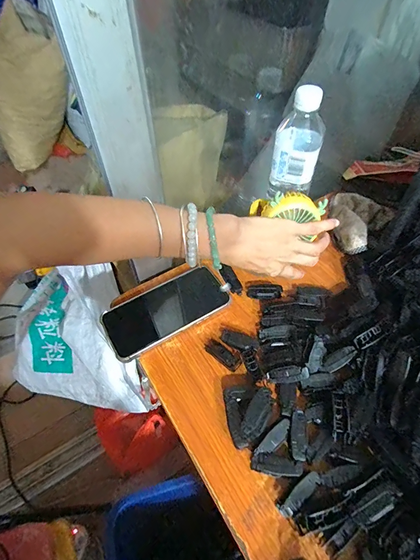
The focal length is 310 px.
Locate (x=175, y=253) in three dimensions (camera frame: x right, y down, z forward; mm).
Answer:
(-33, -25, 301)

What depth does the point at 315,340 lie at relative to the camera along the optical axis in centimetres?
36.4

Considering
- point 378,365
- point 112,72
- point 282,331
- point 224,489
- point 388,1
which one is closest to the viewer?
point 112,72

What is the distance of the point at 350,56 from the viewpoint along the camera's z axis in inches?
30.49

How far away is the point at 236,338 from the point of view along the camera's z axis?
1.317ft

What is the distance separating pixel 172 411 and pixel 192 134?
526 millimetres

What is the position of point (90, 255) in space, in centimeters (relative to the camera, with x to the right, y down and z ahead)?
(-9.7, -2.0, 25.5)

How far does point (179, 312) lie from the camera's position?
1.889ft

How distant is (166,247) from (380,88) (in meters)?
0.787

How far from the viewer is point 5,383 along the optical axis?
3.186 ft

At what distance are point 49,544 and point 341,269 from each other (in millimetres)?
593

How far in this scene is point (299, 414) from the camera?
0.339 metres

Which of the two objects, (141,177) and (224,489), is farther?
(141,177)

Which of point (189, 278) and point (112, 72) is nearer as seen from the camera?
point (112, 72)

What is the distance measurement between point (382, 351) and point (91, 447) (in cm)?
79.9

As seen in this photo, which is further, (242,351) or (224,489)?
(242,351)

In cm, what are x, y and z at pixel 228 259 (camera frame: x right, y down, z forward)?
(1.9, -2.2, 32.9)

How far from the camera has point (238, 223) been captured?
12.56 inches

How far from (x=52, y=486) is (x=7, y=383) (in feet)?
1.151

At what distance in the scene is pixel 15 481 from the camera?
803 mm

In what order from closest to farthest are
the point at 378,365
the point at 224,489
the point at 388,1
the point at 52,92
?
the point at 224,489 → the point at 378,365 → the point at 388,1 → the point at 52,92

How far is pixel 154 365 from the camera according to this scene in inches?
15.37
